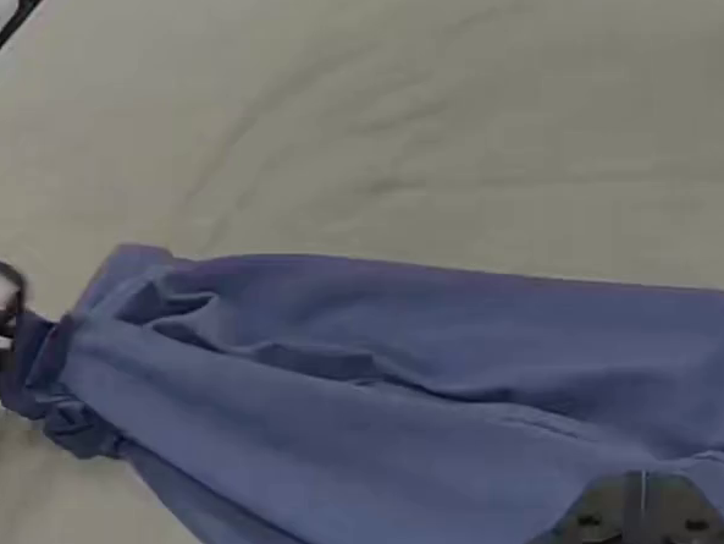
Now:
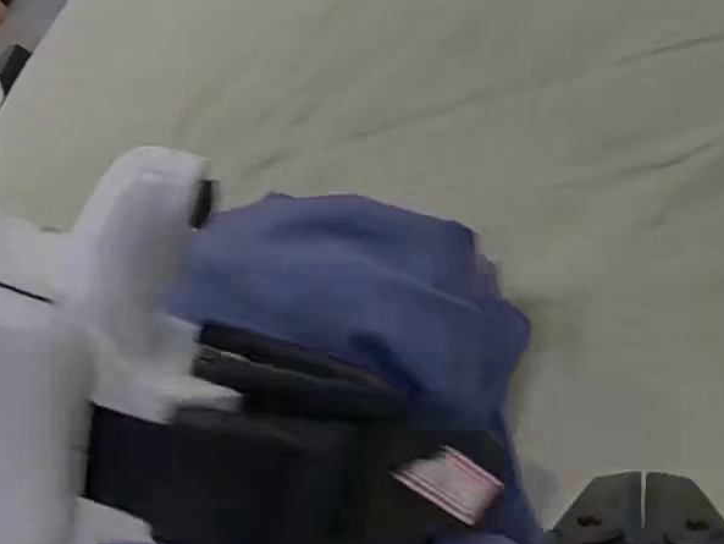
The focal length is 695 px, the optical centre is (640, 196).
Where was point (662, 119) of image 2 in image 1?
out of view
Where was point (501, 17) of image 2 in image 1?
[688, 85]
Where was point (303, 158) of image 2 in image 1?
[432, 192]
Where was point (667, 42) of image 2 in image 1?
out of view
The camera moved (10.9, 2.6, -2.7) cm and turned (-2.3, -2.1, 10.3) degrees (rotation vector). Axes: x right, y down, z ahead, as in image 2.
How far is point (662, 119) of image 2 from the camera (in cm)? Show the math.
In image 1: out of view, so can't triangulate
Depth by eye ≈ 31.1 cm
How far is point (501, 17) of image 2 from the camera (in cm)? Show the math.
In image 1: (688, 85)
Lens distortion: small
With the camera's turn undone = (688, 85) rotated by (2.3, 2.1, -10.3) degrees = (691, 47)
Parallax in x = 691 - 501 = 190 px
Pixels from centre = 691 - 640 = 51 px
Depth = (focal length · move right - pixels from centre · move ahead) / parallax = (695 · 10.9 - 51 · (-2.7)) / 190 = (7575.5 - (-137.7)) / 190 = 7713.2 / 190 = 40.6 cm
